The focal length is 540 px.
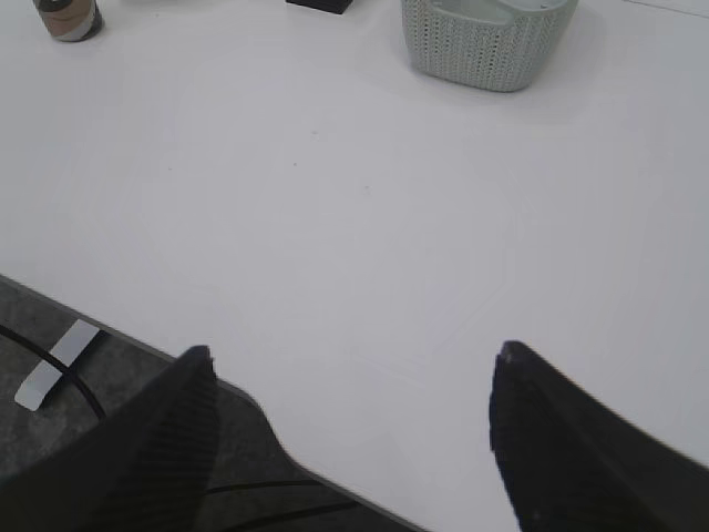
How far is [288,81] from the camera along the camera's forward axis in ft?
1.76

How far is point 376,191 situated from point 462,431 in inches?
7.96

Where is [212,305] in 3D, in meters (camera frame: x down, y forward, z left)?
(0.043, 0.385, 0.103)

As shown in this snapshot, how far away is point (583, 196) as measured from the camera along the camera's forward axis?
0.44 metres

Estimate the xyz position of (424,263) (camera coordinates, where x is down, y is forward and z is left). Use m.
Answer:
(0.014, 0.402, -0.050)

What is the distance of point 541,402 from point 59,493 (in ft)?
0.24

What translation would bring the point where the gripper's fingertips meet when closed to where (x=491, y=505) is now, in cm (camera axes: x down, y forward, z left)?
(11.9, 18.2, -7.6)

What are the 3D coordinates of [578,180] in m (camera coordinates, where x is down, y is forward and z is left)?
(-0.053, 0.449, -0.182)

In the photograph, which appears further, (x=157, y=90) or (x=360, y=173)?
(x=157, y=90)

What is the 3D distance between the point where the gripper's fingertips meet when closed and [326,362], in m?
0.24

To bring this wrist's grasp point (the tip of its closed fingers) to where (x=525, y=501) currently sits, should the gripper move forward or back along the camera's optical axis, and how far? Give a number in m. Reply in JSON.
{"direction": "back", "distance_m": 0.021}

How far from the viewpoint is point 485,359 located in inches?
13.99

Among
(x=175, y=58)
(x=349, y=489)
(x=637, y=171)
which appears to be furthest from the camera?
(x=175, y=58)

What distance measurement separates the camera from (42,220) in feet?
1.43

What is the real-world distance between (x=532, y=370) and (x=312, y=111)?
0.44 meters

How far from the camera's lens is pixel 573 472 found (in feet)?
0.27

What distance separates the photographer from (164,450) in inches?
3.49

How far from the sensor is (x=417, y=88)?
526 mm

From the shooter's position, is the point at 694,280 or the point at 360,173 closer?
the point at 694,280

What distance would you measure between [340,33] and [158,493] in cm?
56.5

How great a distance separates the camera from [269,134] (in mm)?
491

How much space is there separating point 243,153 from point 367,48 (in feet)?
0.62

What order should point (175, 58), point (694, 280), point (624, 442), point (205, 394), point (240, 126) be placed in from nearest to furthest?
point (624, 442), point (205, 394), point (694, 280), point (240, 126), point (175, 58)

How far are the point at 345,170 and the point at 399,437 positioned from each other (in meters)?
0.23

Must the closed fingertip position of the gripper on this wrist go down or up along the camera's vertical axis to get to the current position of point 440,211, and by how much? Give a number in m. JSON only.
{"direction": "up", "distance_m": 0.052}

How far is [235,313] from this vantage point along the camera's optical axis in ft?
1.25

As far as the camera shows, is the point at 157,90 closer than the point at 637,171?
No
